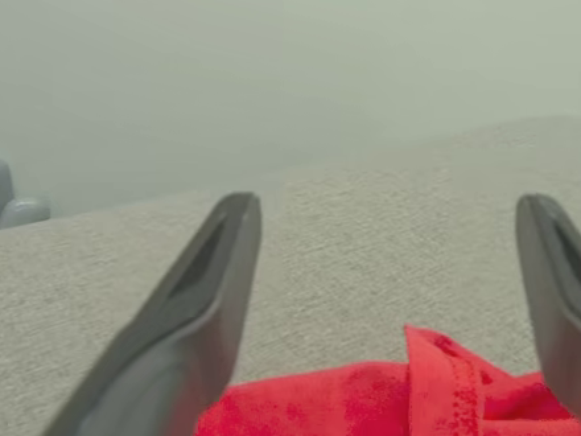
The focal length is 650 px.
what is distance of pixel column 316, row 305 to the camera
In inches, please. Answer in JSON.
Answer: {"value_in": 10.6}
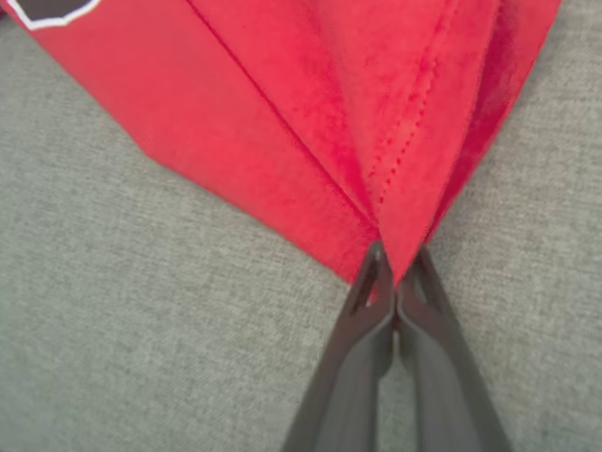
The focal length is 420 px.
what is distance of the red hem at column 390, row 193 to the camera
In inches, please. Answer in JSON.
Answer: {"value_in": 3.6}
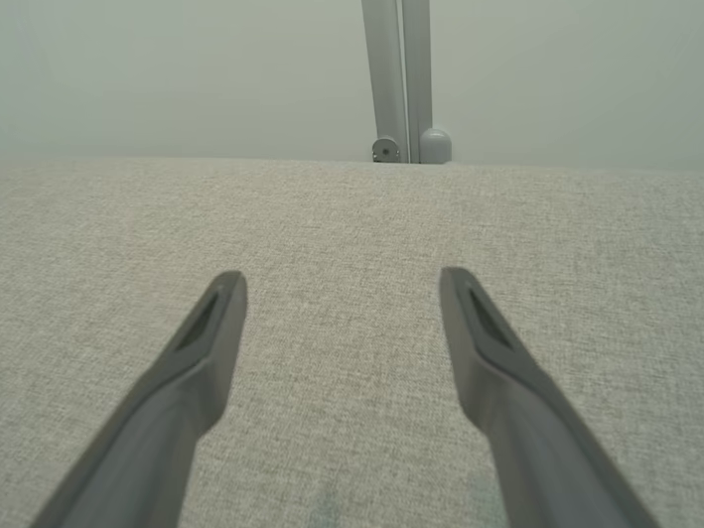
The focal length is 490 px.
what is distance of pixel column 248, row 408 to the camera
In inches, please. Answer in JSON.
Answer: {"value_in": 7.0}
